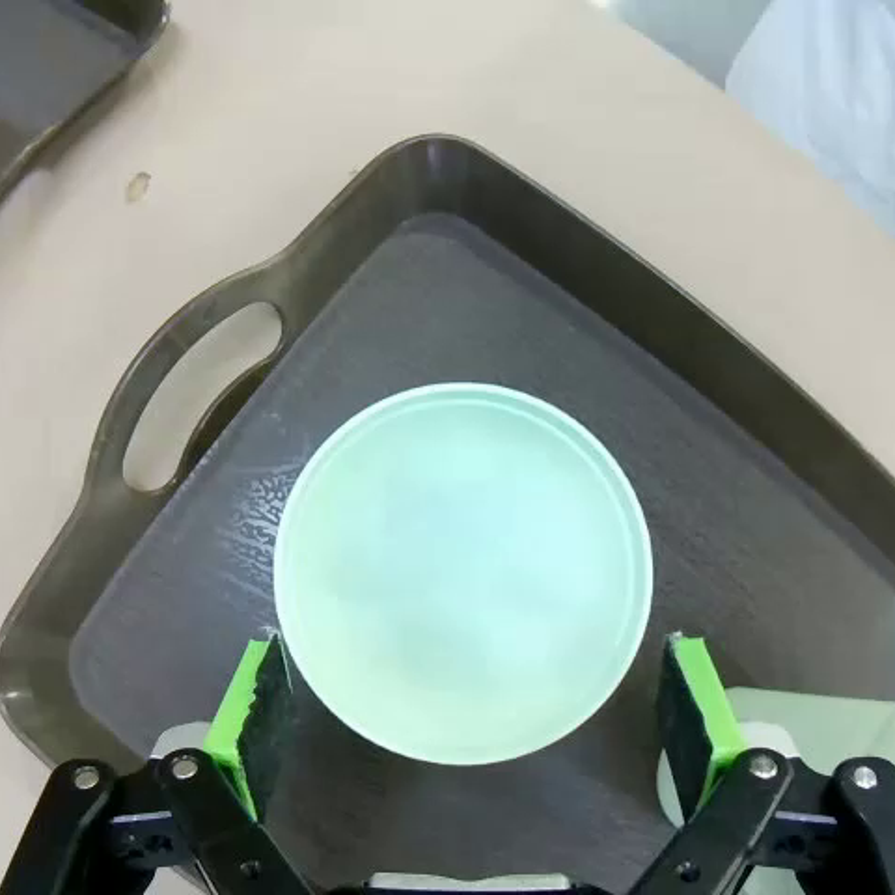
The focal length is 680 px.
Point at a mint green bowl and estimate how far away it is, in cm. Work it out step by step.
Location: (463, 549)
Edges: (463, 385), (463, 763)
Size in the image = 763 − 385 = 378 px
True size ≈ 11.2 cm
Depth = focal length × true size ÷ size in the image = 680 × 11.2 ÷ 378 = 20.1 cm
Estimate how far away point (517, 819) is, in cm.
23.3
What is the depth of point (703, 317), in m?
0.25
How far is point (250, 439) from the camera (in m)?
0.24
